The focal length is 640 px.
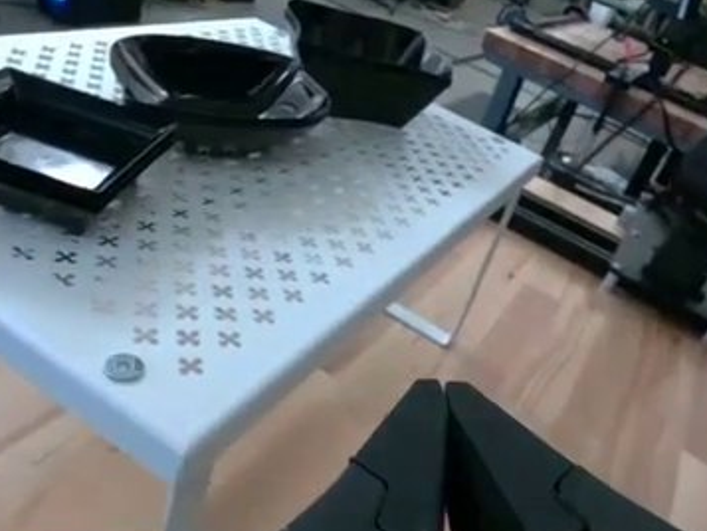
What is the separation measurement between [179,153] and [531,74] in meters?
1.56

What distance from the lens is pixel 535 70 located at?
1.65 m

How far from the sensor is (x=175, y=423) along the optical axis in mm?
152

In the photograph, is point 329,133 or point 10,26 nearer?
point 329,133

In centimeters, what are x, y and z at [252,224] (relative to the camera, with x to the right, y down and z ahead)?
(-3.6, -1.4, 23.6)

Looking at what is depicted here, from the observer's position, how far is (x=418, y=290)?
0.52 m

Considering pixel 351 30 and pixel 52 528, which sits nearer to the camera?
pixel 52 528

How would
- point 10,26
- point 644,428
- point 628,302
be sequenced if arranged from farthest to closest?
point 10,26 > point 628,302 > point 644,428

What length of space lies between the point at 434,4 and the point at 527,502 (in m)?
5.02

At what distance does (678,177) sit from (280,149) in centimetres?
44.3

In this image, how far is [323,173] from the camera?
0.949ft

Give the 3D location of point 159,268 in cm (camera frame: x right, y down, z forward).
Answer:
(-5.9, 0.1, 20.1)

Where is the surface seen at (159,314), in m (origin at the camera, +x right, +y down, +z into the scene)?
(-0.054, 0.014, 0.183)

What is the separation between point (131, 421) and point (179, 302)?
4.6 centimetres

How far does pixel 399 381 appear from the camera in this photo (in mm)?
423

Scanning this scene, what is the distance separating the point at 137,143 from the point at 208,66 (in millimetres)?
86

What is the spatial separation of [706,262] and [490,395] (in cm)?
30.1

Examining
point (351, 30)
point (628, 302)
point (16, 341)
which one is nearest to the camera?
point (16, 341)

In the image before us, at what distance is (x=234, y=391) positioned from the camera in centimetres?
16.6

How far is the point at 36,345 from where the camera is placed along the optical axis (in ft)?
0.53

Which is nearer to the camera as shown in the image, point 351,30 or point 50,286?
point 50,286

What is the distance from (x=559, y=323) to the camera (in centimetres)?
54.1

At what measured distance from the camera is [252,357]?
178mm
